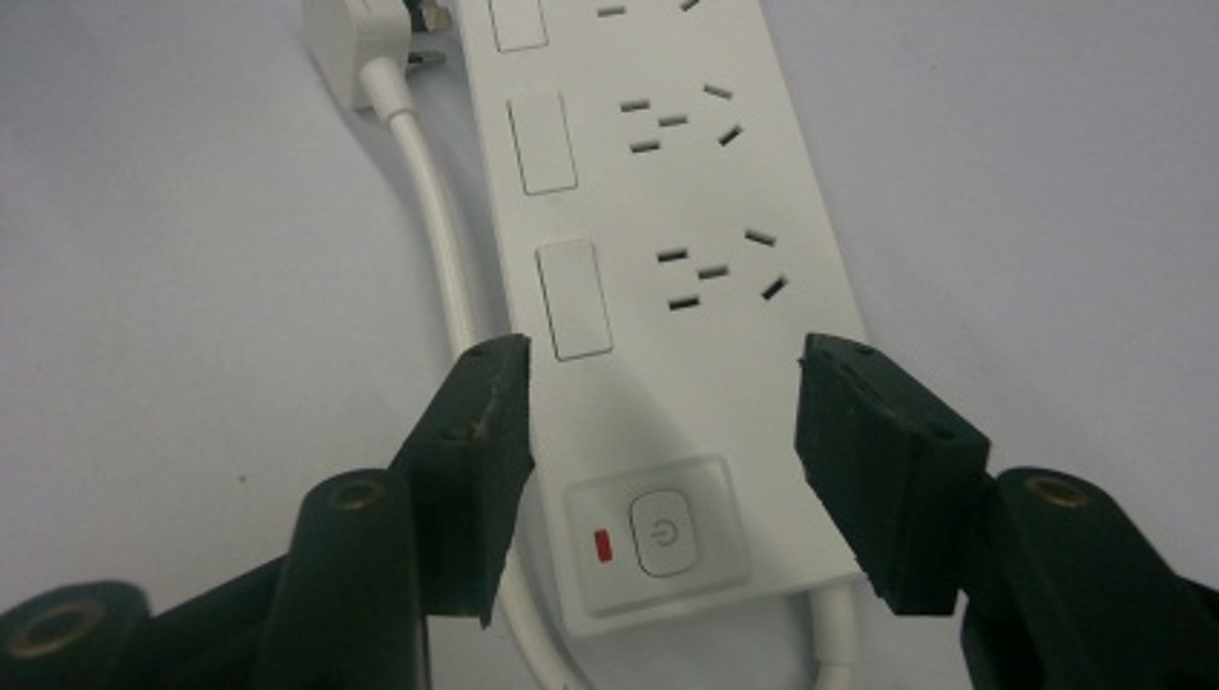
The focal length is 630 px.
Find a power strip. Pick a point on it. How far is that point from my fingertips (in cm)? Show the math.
Where the fingertips would meet: pixel (657, 392), depth ≈ 11.2 cm
Power strip: pixel (674, 277), depth ≈ 15.5 cm
Forward = object depth − fingertip depth = 15.5 − 11.2 = 4.3 cm
Right of the fingertips ≈ 0.8 cm
Down from the fingertips ≈ -2.5 cm
Total distance = √(forward² + right² + down²) = √(4.3² + 0.8² + (-2.5)²) = 5.0 cm
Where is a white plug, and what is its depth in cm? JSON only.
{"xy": [369, 38], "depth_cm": 16.1}
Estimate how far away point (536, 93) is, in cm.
16.5
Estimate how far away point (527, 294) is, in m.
0.153
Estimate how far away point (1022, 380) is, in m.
0.176
